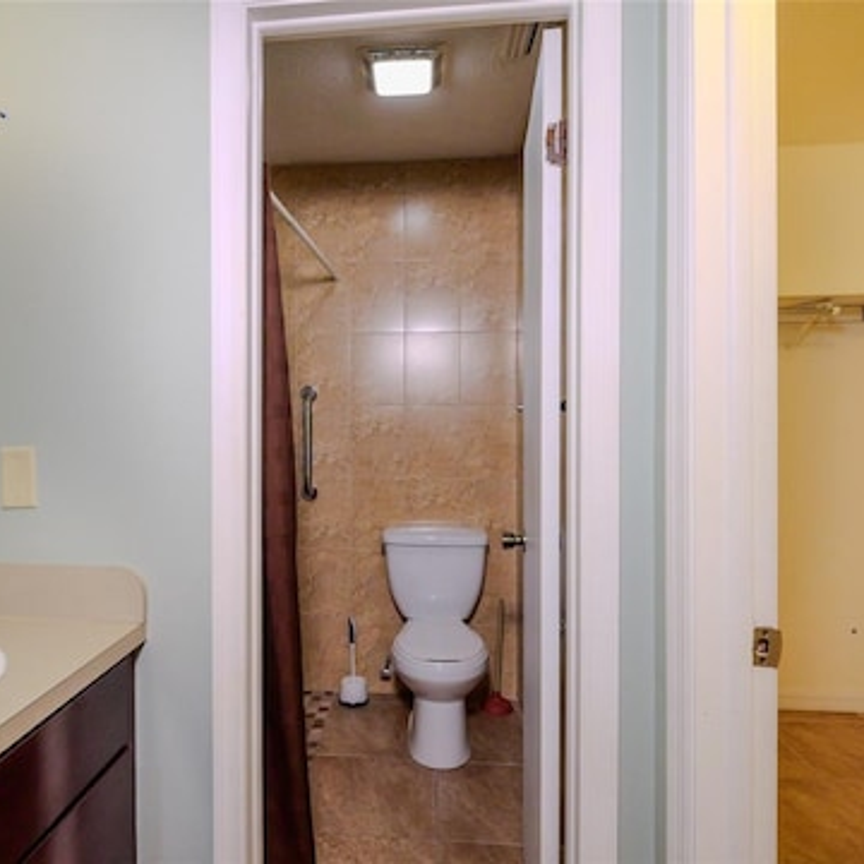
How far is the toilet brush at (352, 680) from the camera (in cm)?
265.2
